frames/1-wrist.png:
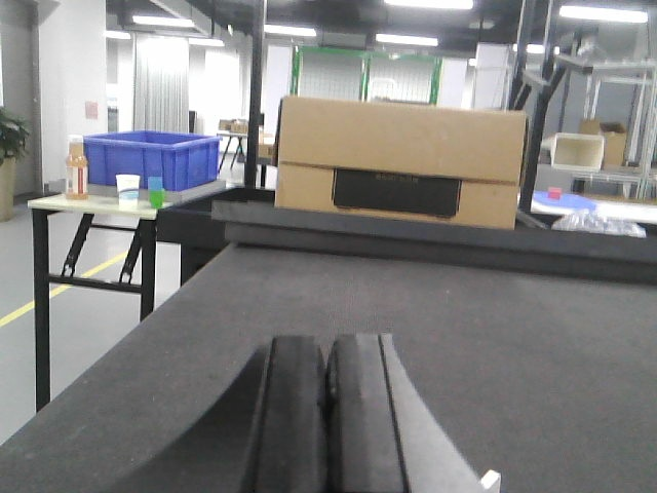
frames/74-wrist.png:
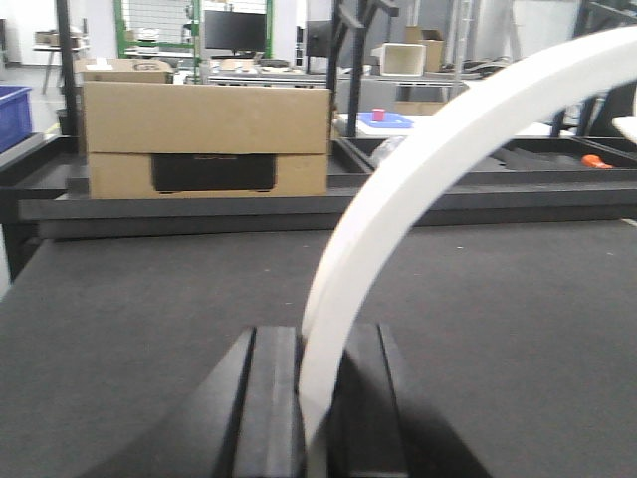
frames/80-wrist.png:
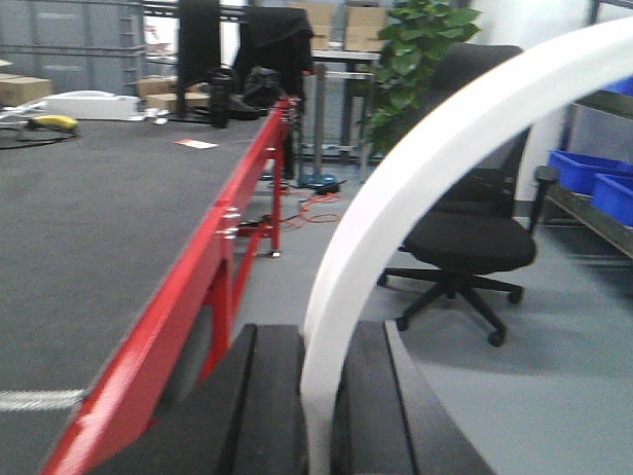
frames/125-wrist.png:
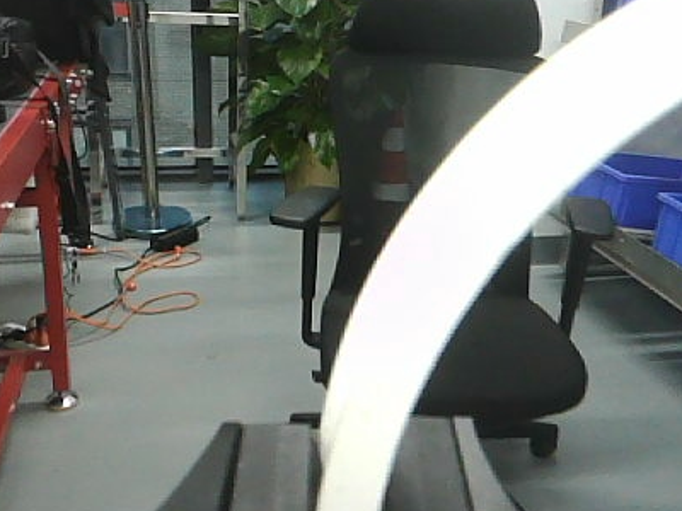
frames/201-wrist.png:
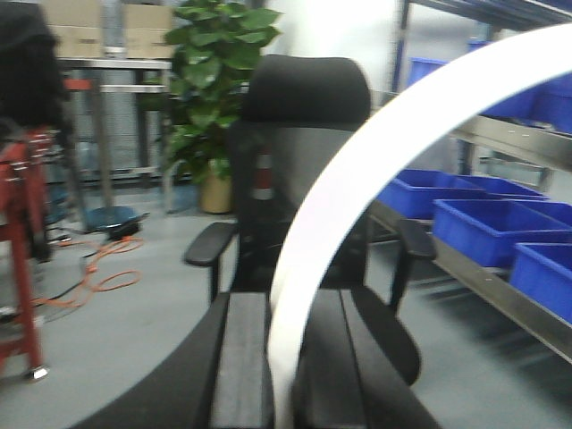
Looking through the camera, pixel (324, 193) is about 9 cm away.
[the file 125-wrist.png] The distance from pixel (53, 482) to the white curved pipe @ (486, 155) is 194 cm.
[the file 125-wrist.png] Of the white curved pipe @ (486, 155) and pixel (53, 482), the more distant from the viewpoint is pixel (53, 482).
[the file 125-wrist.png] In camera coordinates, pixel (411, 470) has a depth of 9 cm.
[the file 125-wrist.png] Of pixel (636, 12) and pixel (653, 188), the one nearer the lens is pixel (636, 12).
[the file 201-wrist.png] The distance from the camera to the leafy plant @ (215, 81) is 245 cm.
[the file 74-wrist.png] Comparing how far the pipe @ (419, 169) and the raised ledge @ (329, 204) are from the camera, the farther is the raised ledge.
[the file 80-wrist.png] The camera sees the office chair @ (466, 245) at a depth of 201 cm.
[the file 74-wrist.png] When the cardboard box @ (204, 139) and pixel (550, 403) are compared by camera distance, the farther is the cardboard box @ (204, 139).
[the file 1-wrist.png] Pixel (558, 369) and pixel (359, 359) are 54 cm apart.
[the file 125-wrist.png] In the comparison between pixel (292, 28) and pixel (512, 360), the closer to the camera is pixel (512, 360).
